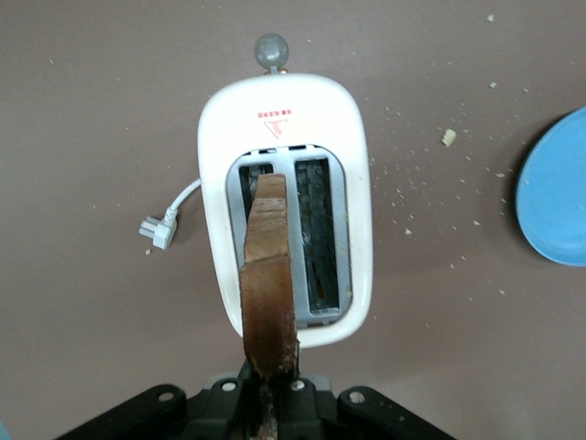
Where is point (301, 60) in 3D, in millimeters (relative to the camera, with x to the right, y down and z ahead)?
(6, -180, 388)

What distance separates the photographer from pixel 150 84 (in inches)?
15.28

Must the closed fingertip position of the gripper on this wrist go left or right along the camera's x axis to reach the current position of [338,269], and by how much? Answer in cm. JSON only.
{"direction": "right", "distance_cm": 4.4}

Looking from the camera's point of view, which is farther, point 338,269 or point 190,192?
point 190,192

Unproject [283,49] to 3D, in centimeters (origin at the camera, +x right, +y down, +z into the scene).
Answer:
(-0.9, -12.4, 25.1)

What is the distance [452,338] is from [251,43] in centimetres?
45.9

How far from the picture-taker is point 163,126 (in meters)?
0.40

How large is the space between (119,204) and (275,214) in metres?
0.33

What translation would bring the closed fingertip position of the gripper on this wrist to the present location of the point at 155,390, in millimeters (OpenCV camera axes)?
(-35, -10, -52)

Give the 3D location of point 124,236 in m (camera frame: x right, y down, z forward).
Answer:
(-0.211, 0.016, 0.432)

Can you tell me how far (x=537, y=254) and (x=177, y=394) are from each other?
502 millimetres

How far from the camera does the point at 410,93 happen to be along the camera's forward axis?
40.3cm

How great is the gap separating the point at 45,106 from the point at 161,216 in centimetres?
17.2

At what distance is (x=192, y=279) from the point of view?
451mm

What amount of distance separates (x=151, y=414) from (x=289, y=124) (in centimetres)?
19.8

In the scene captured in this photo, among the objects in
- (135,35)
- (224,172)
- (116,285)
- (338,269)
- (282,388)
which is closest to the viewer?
(282,388)

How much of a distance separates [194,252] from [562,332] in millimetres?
521

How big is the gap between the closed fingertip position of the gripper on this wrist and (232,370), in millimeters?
366

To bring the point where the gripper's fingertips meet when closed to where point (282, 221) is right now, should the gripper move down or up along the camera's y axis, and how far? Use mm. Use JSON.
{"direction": "up", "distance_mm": 63}

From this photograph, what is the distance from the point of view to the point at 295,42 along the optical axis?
383 mm

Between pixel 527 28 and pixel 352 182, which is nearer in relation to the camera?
pixel 352 182

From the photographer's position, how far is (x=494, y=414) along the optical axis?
0.53 meters

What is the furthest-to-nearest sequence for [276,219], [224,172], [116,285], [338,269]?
1. [116,285]
2. [338,269]
3. [224,172]
4. [276,219]

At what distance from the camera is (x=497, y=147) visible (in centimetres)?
42.3

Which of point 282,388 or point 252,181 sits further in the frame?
point 252,181

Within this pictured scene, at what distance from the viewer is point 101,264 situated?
0.44 metres

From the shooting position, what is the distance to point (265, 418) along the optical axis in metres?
0.12
